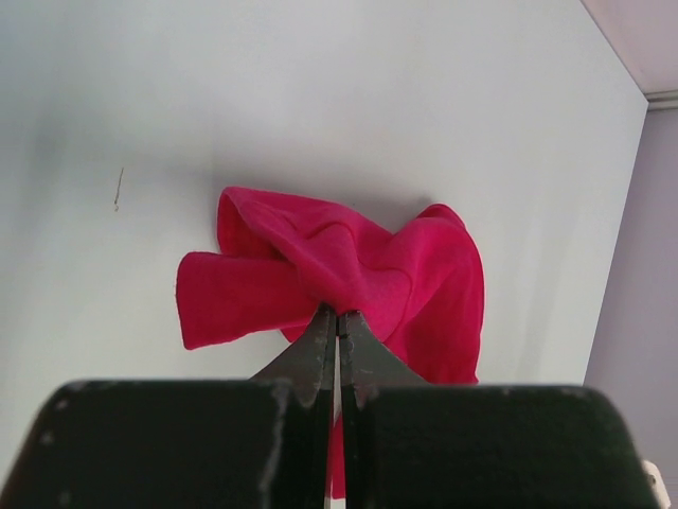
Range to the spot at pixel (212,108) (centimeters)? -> About 26.4 centimeters from the camera.
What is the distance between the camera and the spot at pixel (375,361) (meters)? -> It's 0.089 meters away.
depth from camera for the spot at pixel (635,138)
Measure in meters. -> It's about 0.774 meters away.
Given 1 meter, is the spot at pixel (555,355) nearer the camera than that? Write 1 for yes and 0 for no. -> 1
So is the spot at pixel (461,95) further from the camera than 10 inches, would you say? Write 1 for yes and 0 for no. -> 1
